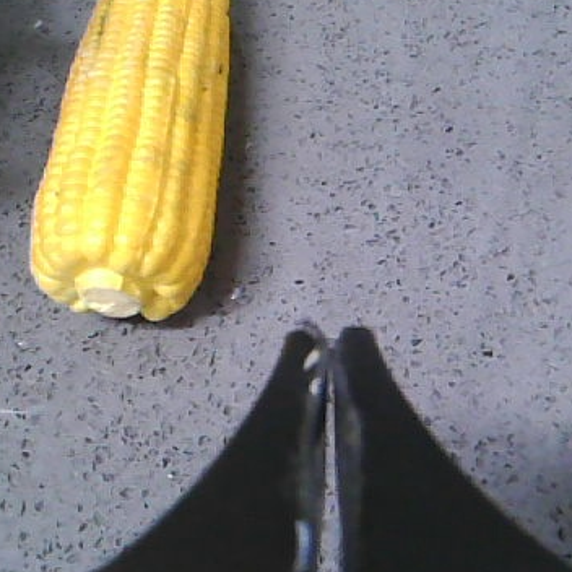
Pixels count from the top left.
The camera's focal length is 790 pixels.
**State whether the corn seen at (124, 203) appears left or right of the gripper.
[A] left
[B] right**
A

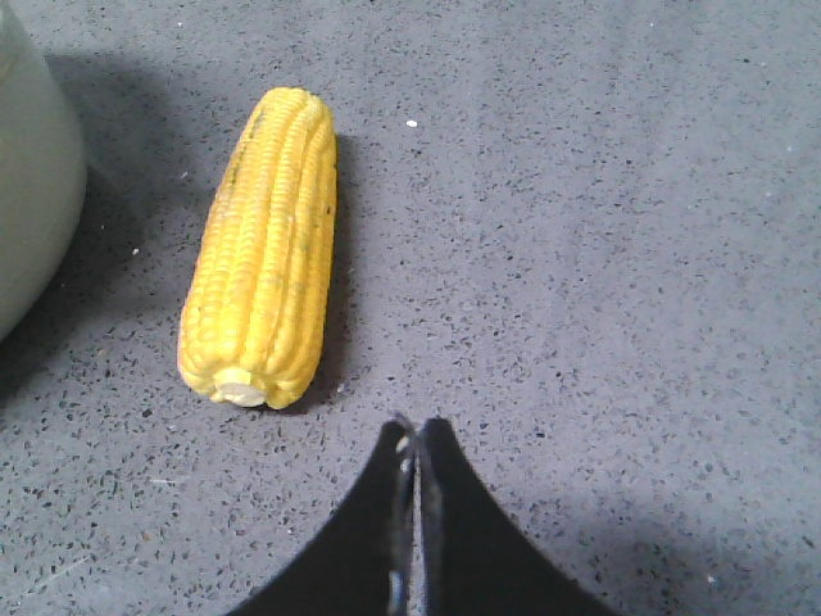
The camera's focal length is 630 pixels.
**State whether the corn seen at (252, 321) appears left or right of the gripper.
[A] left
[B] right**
A

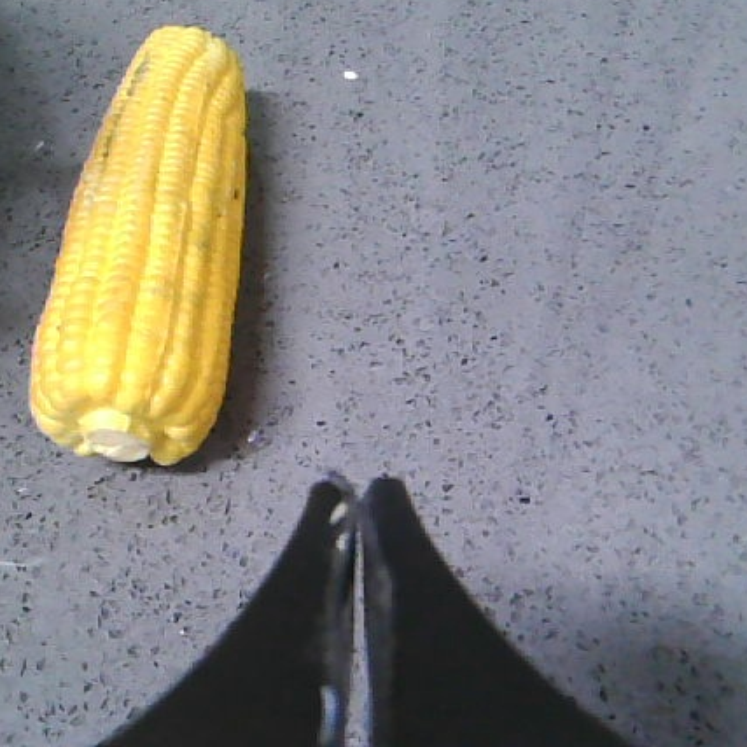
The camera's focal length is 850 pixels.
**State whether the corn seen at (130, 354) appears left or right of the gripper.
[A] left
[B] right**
A

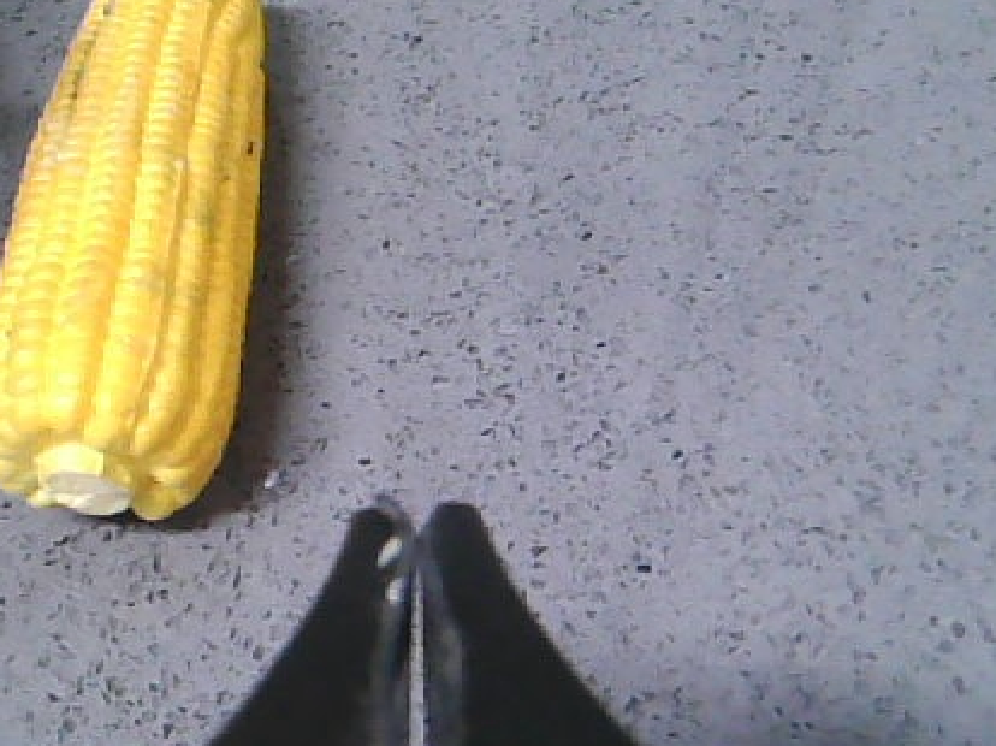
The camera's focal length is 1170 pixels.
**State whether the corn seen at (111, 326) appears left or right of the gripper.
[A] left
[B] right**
A

